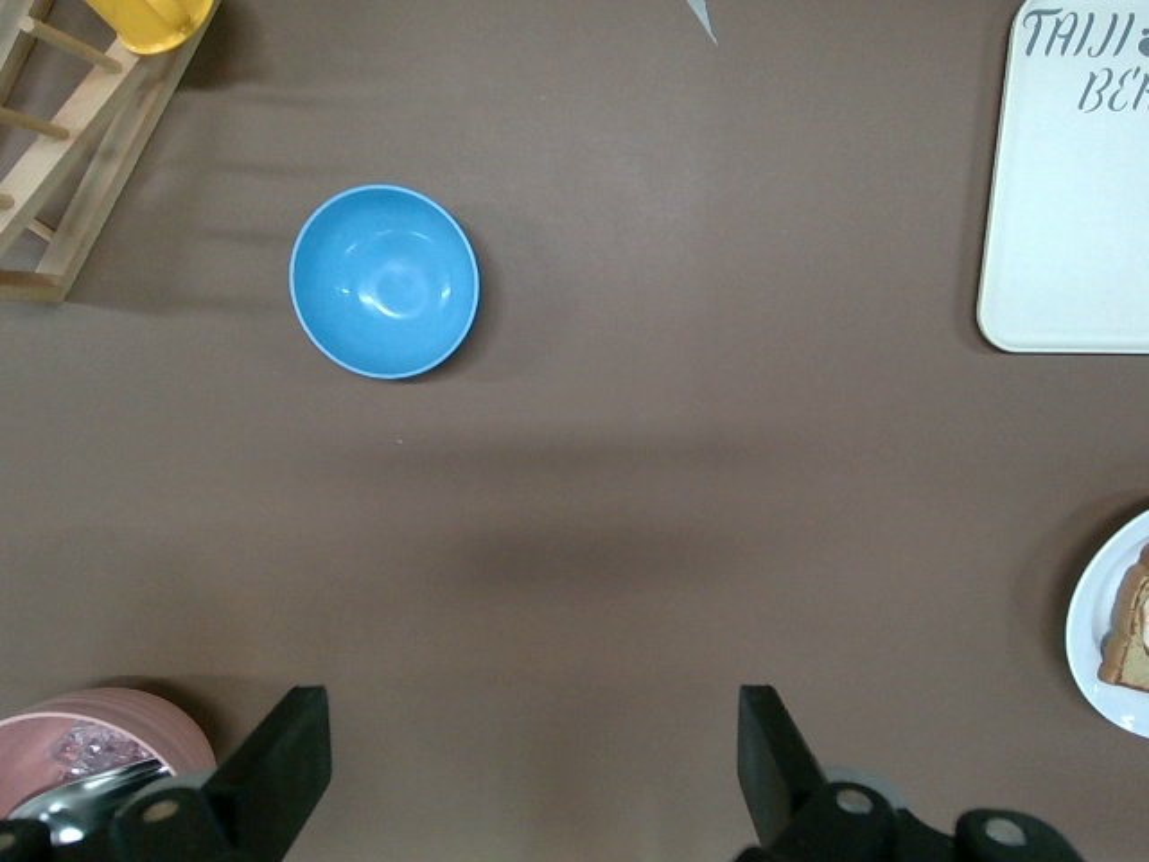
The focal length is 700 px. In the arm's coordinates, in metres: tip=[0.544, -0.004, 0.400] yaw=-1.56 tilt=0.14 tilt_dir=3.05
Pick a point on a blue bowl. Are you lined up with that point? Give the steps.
Blue bowl: at (385, 270)
Where the gripper would land: (574, 402)
Gap right in the picture ≈ -0.142 m
Gap up in the picture ≈ 0.106 m
Picture right, in the arm's axes = (cos(yaw), sin(yaw)) = (cos(-1.56), sin(-1.56)) = (0.011, -1.000)
Picture up, in the arm's axes = (-sin(yaw), cos(yaw)) = (1.000, 0.011)
Move = gap right * picture right + gap up * picture up = -0.142 * (0.011, -1.000) + 0.106 * (1.000, 0.011) = (0.104, 0.143) m
Goal = tip + move = (0.544, -0.004) + (0.104, 0.143) = (0.648, 0.139) m
Length of the move = sqrt(0.104^2 + 0.143^2) = 0.177 m
Lined up (within 0.02 m)? 0.177 >= 0.02, so no
